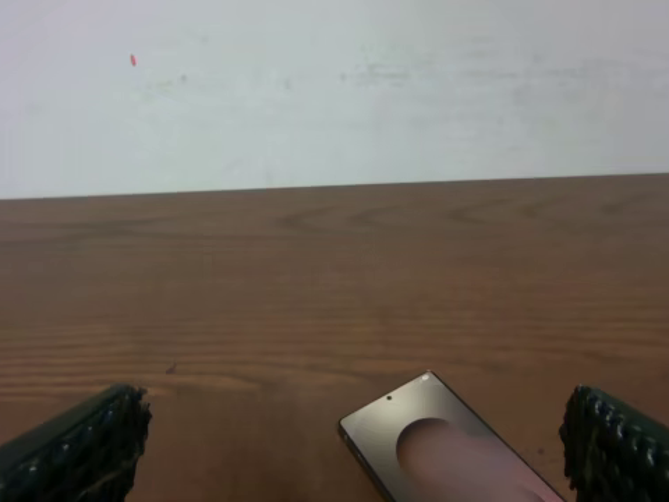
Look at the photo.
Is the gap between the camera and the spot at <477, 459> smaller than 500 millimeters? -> yes
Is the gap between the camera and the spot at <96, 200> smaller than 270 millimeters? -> no
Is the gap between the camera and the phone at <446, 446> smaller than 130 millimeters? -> no
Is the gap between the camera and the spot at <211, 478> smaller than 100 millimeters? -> no
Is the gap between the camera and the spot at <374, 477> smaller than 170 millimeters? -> no
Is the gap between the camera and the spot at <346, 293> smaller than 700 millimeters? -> yes
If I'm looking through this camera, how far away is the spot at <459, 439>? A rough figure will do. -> Around 261 millimeters.
